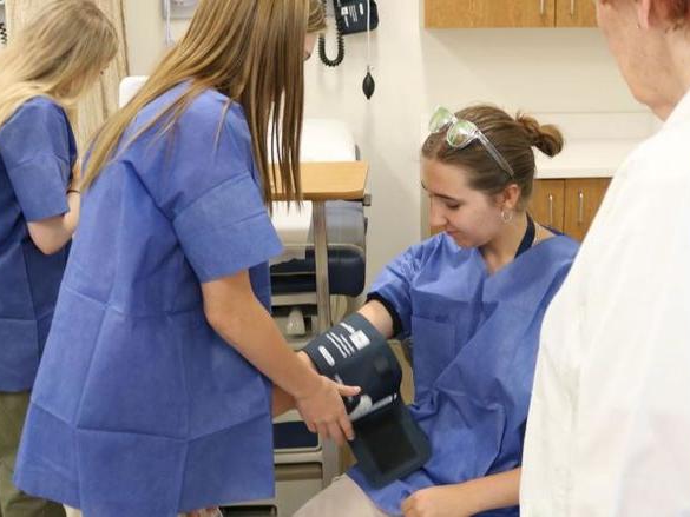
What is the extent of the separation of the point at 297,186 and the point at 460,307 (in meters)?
0.45

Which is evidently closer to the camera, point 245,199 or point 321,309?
point 245,199

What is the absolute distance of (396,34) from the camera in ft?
12.2

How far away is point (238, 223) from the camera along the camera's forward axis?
139 cm

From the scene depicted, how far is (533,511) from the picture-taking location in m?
1.04

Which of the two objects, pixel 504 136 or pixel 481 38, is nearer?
pixel 504 136

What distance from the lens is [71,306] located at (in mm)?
1475

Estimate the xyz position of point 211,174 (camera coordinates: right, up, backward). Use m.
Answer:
(-0.18, 0.11, -1.37)

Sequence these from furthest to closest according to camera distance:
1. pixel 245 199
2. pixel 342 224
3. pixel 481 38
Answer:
1. pixel 481 38
2. pixel 342 224
3. pixel 245 199

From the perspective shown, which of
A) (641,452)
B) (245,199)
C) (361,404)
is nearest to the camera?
(641,452)

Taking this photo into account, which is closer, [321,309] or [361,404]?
[361,404]

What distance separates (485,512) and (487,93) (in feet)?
7.75

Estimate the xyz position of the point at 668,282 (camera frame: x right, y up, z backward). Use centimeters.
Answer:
(27, -2, -84)

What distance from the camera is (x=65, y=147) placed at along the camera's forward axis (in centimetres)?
204

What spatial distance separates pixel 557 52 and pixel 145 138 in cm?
269

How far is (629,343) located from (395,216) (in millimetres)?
3044

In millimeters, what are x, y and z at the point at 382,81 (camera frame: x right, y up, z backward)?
(138, 648, -3775)

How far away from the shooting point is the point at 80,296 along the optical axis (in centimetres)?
146

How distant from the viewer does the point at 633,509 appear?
0.89 m

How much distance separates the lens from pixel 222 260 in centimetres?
139

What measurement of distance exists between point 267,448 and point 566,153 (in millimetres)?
2308

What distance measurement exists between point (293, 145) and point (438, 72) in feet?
7.72

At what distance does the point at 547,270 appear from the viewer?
1762mm
